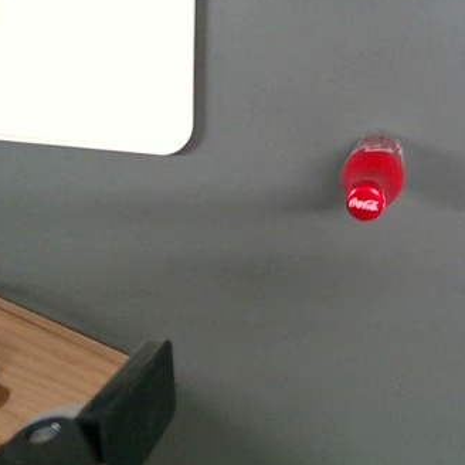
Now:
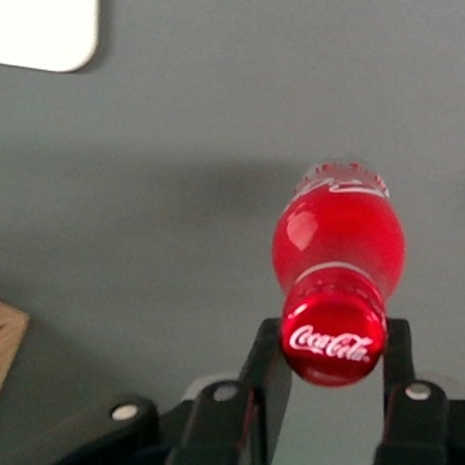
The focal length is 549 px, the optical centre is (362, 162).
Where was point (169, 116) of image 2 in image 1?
[254, 187]
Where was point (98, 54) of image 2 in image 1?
[195, 138]
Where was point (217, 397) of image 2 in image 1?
on the gripper
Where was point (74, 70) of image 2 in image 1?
[176, 152]
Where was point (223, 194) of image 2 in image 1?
[302, 252]
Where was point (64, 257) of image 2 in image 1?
[170, 310]
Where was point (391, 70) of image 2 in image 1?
[443, 136]
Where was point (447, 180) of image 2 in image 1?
out of view
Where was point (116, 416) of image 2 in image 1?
on the gripper
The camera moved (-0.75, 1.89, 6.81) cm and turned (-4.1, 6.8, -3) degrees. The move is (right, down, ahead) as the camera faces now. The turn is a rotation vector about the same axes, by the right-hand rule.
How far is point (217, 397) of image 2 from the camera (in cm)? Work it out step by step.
Same point in image 1: it moves with the camera, so can't triangulate
Estimated depth ≈ 11.0 cm
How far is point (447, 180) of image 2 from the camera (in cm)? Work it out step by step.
Same point in image 1: out of view, so can't triangulate
Estimated depth ≈ 50.8 cm
